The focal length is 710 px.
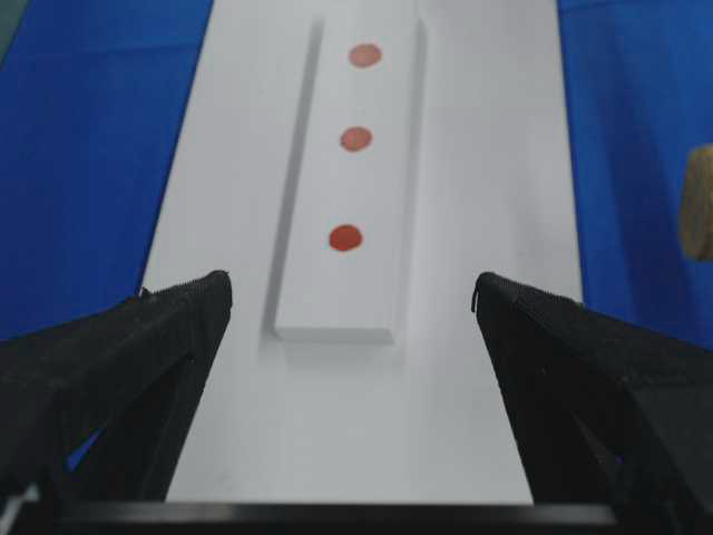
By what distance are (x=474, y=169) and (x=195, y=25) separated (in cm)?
22.8

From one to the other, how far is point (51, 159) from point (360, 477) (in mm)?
284

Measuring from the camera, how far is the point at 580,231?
0.35m

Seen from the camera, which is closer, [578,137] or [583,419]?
[583,419]

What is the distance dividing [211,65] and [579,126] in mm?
233

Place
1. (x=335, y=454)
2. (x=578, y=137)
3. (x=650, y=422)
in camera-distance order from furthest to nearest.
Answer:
(x=578, y=137) > (x=335, y=454) > (x=650, y=422)

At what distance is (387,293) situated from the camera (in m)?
0.33

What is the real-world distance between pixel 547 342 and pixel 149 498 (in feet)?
0.24

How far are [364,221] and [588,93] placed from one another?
0.15m

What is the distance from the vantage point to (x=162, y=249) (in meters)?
0.39

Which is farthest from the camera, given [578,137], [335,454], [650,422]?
[578,137]

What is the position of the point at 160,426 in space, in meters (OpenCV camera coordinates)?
(-0.034, 0.028, 0.134)

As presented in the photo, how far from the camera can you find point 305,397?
1.098 feet

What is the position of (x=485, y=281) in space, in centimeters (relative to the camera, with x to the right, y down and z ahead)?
(3.1, 0.1, 15.7)

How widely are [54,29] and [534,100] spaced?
0.35 meters

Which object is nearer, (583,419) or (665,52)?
(583,419)

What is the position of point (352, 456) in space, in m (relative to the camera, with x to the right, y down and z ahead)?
(0.004, 0.080, 0.317)

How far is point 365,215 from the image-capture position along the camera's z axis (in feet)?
1.17

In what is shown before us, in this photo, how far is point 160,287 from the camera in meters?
0.38

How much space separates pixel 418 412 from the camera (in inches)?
12.66

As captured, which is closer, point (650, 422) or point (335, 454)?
point (650, 422)

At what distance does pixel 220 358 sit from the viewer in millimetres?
353

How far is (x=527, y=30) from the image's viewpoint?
1.387 feet
